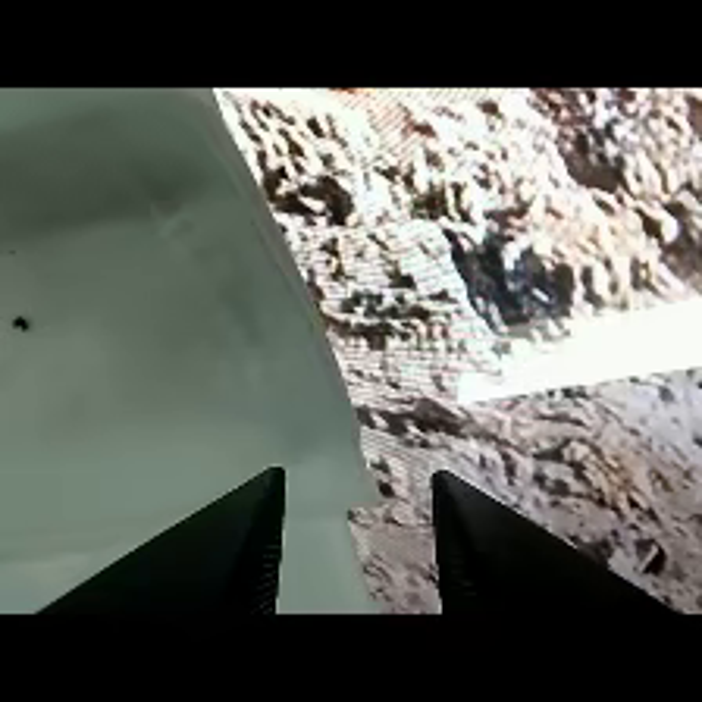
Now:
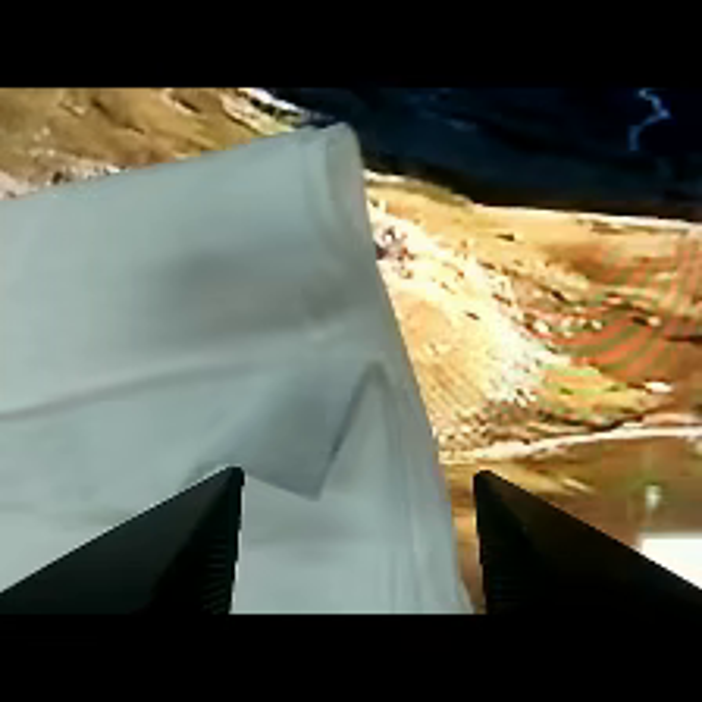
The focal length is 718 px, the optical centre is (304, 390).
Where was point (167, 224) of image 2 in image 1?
out of view
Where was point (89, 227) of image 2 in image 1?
out of view
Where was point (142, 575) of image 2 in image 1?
on the gripper
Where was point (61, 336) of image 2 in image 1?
out of view
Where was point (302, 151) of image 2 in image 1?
out of view
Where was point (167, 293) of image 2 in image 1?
out of view
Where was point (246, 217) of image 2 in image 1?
out of view
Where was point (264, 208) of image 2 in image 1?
out of view
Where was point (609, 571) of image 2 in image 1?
on the gripper
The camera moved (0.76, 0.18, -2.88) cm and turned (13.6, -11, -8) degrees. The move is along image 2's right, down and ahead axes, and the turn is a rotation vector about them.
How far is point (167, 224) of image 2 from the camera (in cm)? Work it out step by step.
Same point in image 1: out of view, so can't triangulate
Depth by eye ≈ 22.1 cm
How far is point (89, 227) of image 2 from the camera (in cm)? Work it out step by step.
Same point in image 1: out of view, so can't triangulate
Depth by eye ≈ 22.9 cm
